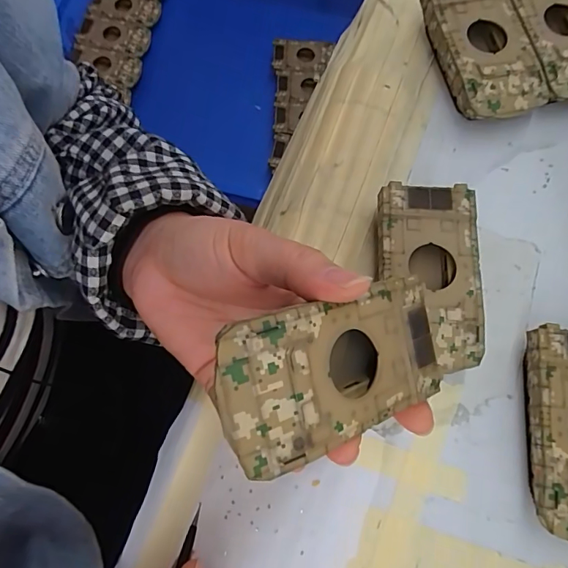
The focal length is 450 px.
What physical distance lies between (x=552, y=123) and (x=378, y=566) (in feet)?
0.899

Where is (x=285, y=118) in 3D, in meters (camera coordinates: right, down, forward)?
(0.002, -0.218, 0.591)

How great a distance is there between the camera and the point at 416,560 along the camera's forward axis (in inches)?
8.40

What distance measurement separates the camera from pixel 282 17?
0.686 m

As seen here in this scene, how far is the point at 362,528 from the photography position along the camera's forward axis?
8.52 inches

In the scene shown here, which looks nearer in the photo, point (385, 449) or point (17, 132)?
point (17, 132)

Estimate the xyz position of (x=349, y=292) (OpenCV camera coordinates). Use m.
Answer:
(0.022, 0.003, 0.150)

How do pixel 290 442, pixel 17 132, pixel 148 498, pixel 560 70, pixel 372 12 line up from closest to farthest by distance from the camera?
pixel 290 442
pixel 17 132
pixel 148 498
pixel 560 70
pixel 372 12

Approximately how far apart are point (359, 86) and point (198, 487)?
246mm

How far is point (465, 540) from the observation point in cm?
21.6

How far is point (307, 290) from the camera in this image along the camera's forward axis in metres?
0.158

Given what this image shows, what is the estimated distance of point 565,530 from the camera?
0.656ft

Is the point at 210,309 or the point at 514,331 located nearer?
the point at 210,309

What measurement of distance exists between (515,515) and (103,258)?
9.35 inches

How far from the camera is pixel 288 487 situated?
0.221 metres

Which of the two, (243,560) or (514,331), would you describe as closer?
(243,560)

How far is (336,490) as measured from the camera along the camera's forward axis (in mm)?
221

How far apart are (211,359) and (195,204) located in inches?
3.07

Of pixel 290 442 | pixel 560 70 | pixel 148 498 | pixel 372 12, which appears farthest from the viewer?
pixel 372 12

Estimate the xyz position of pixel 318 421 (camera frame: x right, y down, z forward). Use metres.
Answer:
(0.012, 0.046, 0.149)

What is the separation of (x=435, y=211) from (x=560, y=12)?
0.164 m

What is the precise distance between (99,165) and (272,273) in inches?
5.57

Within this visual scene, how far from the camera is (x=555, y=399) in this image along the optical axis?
0.212 meters
